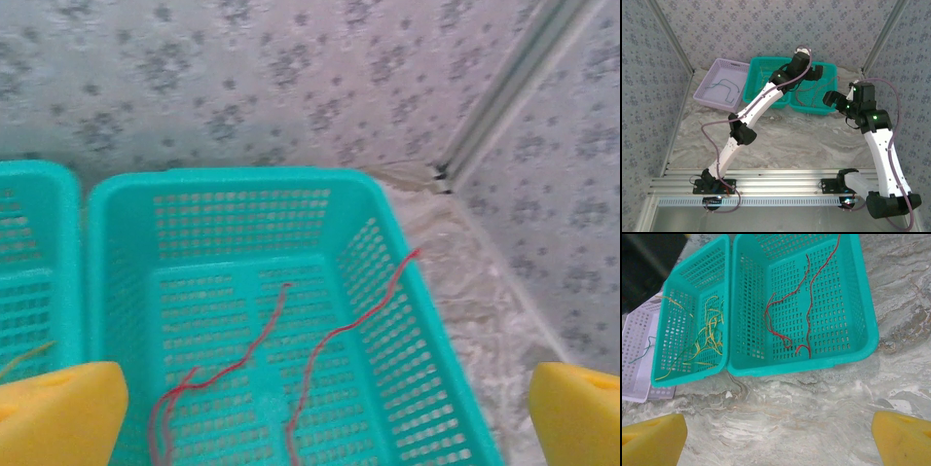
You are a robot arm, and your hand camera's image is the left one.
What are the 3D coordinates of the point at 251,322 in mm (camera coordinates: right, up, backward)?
(-57, -88, -396)

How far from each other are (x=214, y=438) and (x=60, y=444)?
28.9 centimetres

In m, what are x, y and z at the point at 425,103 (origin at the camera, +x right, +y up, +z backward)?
(0.148, 0.167, -0.514)

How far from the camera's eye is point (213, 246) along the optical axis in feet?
1.352

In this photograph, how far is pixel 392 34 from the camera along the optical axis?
1.328 feet

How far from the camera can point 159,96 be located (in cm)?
36.1

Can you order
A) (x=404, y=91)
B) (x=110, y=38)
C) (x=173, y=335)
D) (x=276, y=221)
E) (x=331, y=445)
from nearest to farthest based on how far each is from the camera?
(x=110, y=38) → (x=331, y=445) → (x=173, y=335) → (x=276, y=221) → (x=404, y=91)

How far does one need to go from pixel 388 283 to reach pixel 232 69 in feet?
0.794

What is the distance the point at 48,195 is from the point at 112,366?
0.289 meters

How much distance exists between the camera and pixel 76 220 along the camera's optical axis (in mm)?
298

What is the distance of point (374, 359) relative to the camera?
383mm

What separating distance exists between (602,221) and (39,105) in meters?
0.591

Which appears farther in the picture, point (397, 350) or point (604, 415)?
point (397, 350)

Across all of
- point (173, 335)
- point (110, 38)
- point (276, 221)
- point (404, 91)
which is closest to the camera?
point (110, 38)

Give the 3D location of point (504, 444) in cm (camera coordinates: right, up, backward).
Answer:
(19.1, -20.9, -38.7)

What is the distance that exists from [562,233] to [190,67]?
1.591 ft

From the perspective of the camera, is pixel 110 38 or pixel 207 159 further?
pixel 207 159

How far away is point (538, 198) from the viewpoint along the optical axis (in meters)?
0.537

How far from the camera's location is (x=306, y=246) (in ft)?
1.478

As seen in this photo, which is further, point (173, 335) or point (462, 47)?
point (462, 47)

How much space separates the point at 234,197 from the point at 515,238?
16.79 inches

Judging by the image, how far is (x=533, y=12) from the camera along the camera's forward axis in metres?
0.455

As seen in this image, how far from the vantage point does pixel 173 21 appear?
1.029 ft
